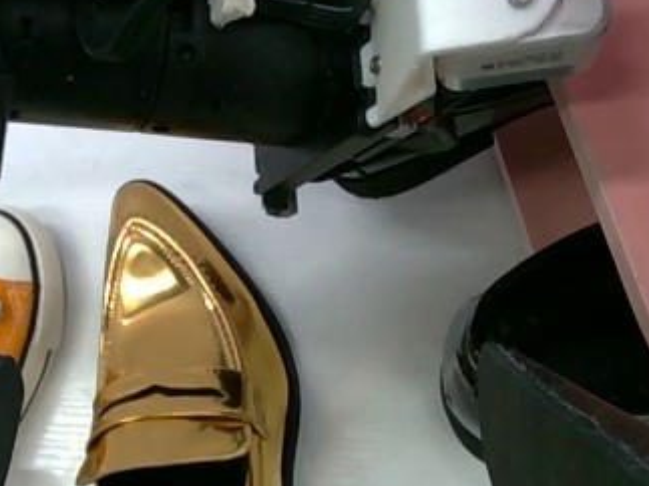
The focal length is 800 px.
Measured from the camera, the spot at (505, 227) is 45 cm away.
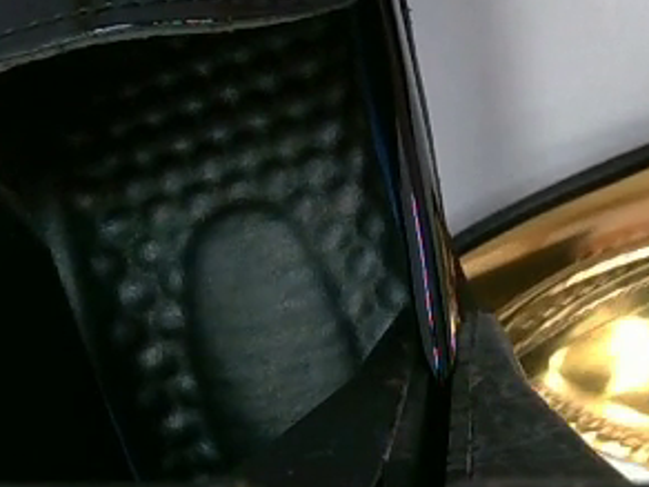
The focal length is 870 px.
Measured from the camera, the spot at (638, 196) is 21 cm away.
